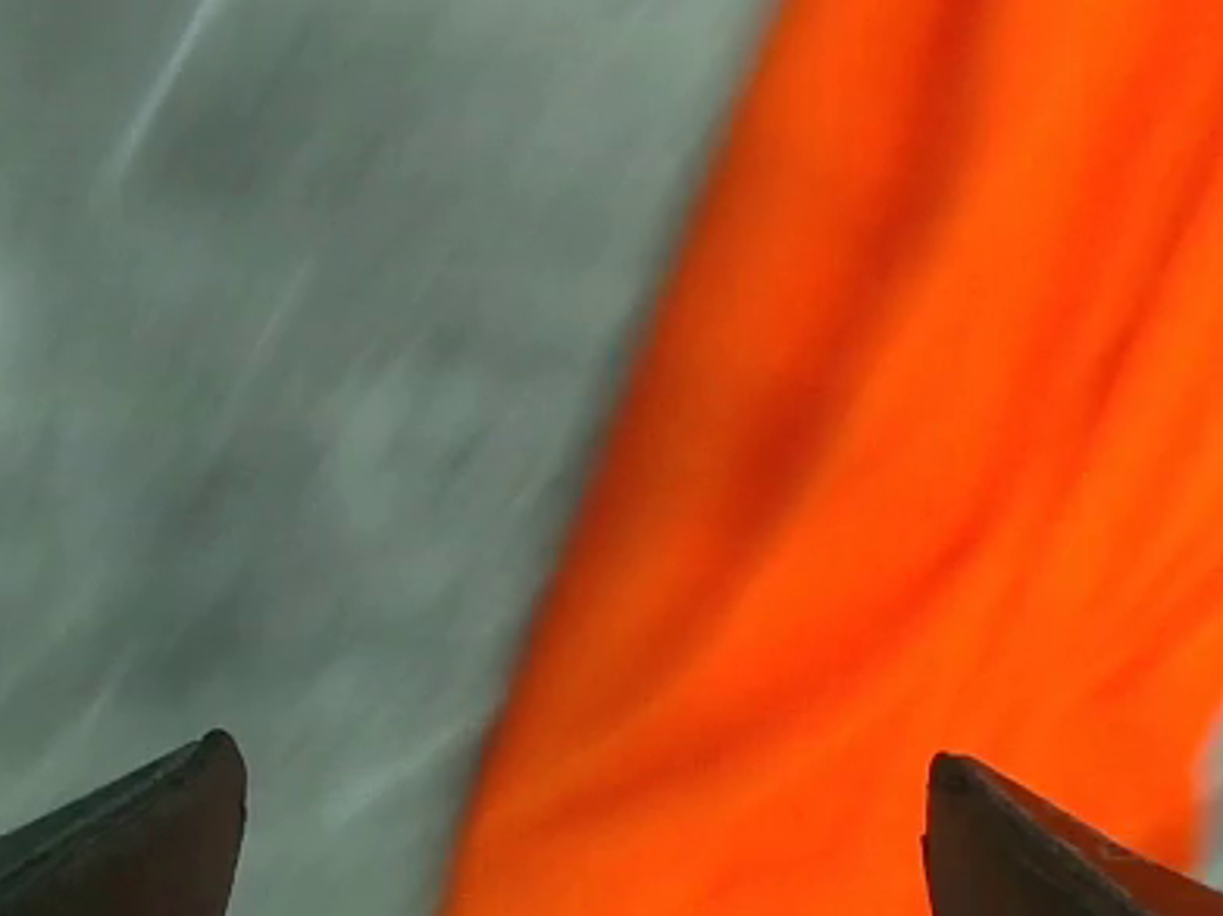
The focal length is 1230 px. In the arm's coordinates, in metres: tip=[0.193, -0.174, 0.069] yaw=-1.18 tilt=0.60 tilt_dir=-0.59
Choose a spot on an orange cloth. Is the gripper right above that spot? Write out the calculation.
Orange cloth: pixel (1108, 182)
Spot straight below the gripper: (398, 554)
Offset right in the image ≈ 0.134 m
Offset up in the image ≈ 0.047 m
Image right, in the arm's axes = (cos(yaw), sin(yaw)) = (cos(-1.18), sin(-1.18)) = (0.381, -0.925)
Image up, in the arm's axes = (-sin(yaw), cos(yaw)) = (0.925, 0.381)
Move = offset right × image right + offset up × image up = 0.134 × (0.381, -0.925) + 0.047 × (0.925, 0.381) = (0.095, -0.106) m
Goal = tip + move = (0.193, -0.174) + (0.095, -0.106) = (0.288, -0.280) m
Distance to move = √(0.095² + (-0.106)²) = 0.142 m
Lined up (within 0.02 m)? 0.142 ≥ 0.02, so no
